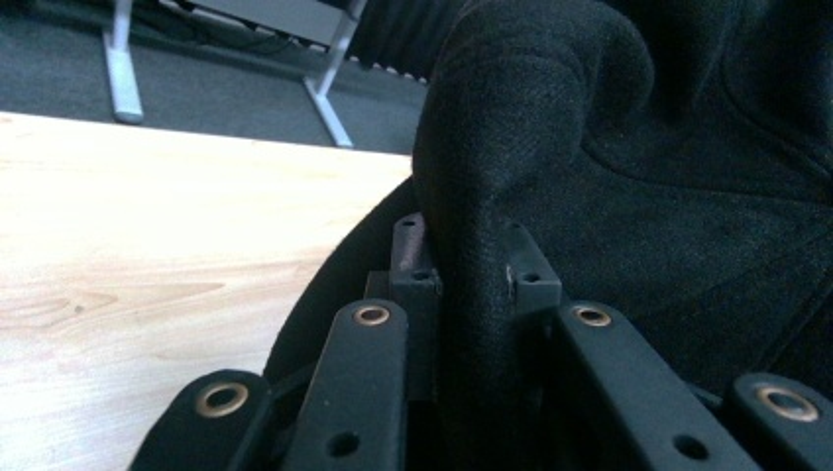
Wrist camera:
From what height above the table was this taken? 29.5 cm
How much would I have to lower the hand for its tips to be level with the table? 23.1 cm
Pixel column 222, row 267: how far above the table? 0.0 cm
